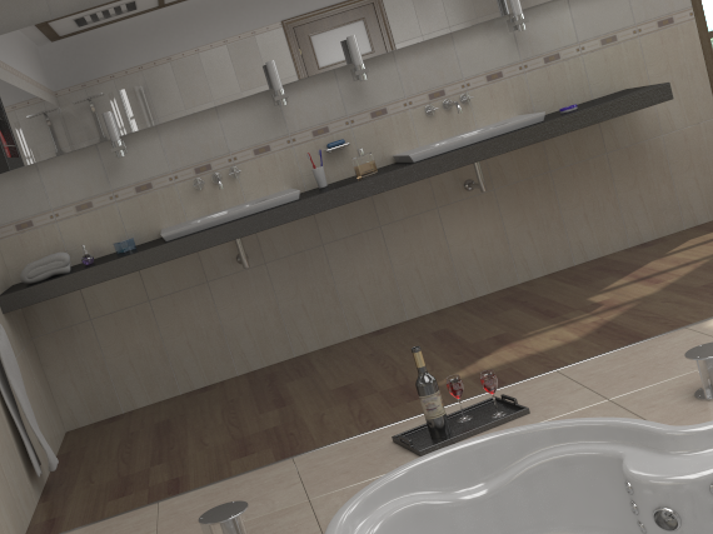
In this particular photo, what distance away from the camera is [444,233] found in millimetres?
5664

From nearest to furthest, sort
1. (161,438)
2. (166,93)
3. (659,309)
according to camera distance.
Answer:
(659,309)
(161,438)
(166,93)

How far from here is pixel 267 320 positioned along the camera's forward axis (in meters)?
5.56

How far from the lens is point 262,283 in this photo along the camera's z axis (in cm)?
553

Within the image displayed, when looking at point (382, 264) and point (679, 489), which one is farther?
point (382, 264)

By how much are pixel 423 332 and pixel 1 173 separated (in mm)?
2135

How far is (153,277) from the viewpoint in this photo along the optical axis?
5.44m

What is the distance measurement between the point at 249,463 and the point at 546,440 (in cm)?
114

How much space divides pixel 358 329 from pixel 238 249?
80 cm

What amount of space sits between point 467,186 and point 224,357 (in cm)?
149

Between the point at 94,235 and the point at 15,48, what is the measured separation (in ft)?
3.09

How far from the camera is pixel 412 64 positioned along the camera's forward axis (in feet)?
18.2

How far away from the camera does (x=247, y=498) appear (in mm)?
3602

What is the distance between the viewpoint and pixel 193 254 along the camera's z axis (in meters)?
5.46

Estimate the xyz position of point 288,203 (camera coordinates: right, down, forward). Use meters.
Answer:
(-0.31, -0.29, 5.08)

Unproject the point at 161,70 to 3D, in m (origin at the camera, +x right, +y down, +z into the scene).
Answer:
(-0.92, -0.93, 5.28)

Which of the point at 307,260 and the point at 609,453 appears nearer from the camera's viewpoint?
the point at 609,453

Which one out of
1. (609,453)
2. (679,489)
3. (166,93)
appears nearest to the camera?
(679,489)

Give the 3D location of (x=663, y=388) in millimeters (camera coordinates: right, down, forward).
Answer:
(954, 380, 3497)

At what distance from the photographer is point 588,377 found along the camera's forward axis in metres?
3.84

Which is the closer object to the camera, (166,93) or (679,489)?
(679,489)

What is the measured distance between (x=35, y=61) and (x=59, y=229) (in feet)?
2.60

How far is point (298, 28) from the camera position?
5.37 metres
